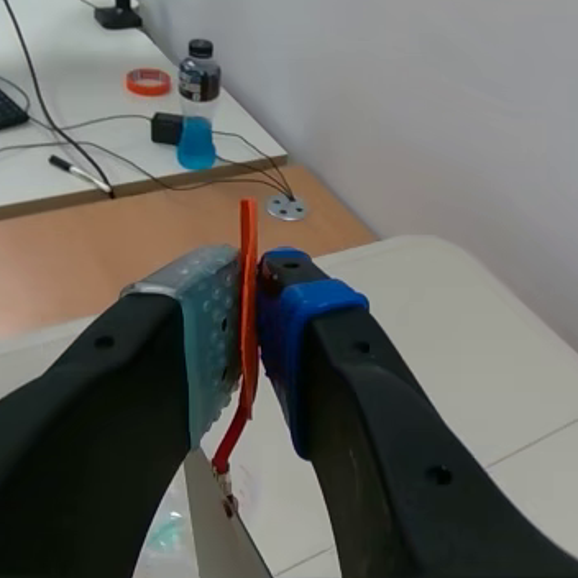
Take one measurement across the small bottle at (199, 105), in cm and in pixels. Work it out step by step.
Physical size ~ 23.2 cm
Edge pixels: (198, 170), (201, 40)
Apparent size = sqrt((201 - 198)**2 + (170 - 40)**2) = 130 px
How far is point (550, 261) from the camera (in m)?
0.780
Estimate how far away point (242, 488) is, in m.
0.460
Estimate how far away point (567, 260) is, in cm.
75.9
